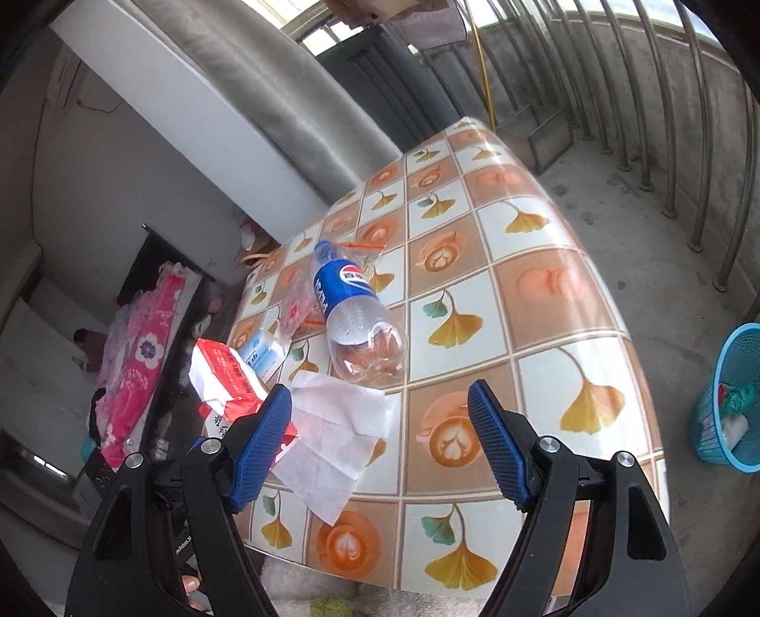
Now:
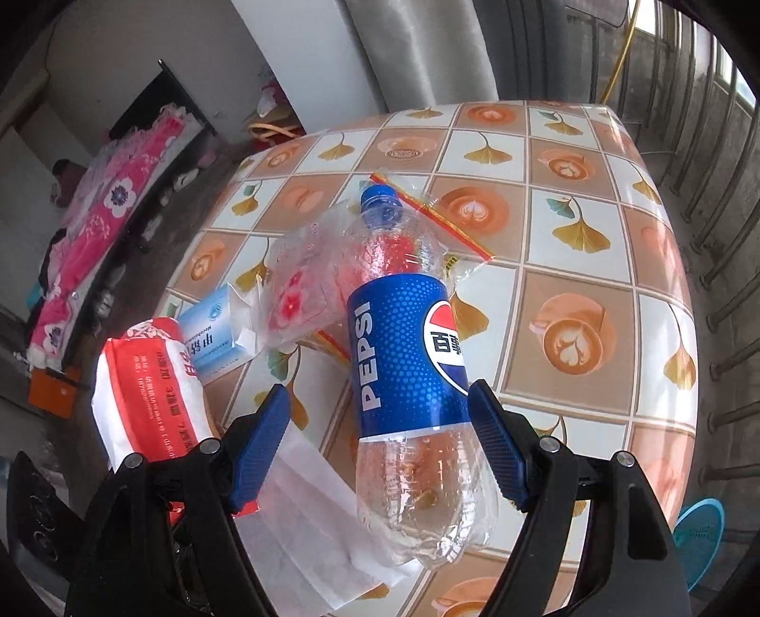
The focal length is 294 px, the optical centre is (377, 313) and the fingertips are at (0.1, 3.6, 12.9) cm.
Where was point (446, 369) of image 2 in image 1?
[353, 282]
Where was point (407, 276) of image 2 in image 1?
[332, 262]
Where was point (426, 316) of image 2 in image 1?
[339, 270]
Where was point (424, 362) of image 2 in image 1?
[342, 283]
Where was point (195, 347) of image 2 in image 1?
[248, 364]
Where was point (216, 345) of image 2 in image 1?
[260, 355]
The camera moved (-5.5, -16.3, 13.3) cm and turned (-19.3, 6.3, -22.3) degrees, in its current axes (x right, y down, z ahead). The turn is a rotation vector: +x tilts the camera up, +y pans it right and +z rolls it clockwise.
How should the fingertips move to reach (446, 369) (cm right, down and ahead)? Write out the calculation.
Match in image 1: (353, 282)
Lens distortion: small
Without the rotation = (353, 282) rotated by (19.3, -6.3, 22.3) degrees = (352, 161)
Shift in y = 161 - 369 = -208 px
Pixels from centre = 161 - 313 = -152 px
Depth = (focal length * move down - pixels from centre * move ahead) / shift = (294 * (-16.3) - (-152) * 13.3) / (-208) = (-4792.2 - (-2021.6)) / (-208) = -2770.6 / (-208) = 13.3 cm
Right of the camera = (x - centre x) * depth / focal length = (446 - 377) * 13.3 / 294 = 3.1 cm
Down from the camera = (y - centre y) * depth / focal length = (369 - 313) * 13.3 / 294 = 2.5 cm
From the fingertips = (right, down, depth) - fingertips = (3.1, 2.5, 13.3) - (0.1, 3.6, 12.9) = (3.0, -1.1, 0.4) cm
Between the fingers? maybe
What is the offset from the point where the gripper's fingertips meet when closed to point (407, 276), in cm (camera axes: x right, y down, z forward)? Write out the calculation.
Match in image 1: (332, 262)
Lens distortion: small
Without the rotation = (332, 262) rotated by (19.3, -6.3, 22.3) degrees = (338, 126)
Shift in y = 126 - 276 = -150 px
Pixels from centre = 126 - 313 = -187 px
Depth = (focal length * move down - pixels from centre * move ahead) / shift = (294 * (-16.3) - (-187) * 13.3) / (-150) = (-4792.2 - (-2487.1)) / (-150) = -2305.1 / (-150) = 15.4 cm
Right of the camera = (x - centre x) * depth / focal length = (407 - 377) * 15.4 / 294 = 1.6 cm
Down from the camera = (y - centre y) * depth / focal length = (276 - 313) * 15.4 / 294 = -1.9 cm
From the fingertips = (right, down, depth) - fingertips = (1.6, -1.9, 15.4) - (0.1, 3.6, 12.9) = (1.5, -5.5, 2.5) cm
Between the fingers? no
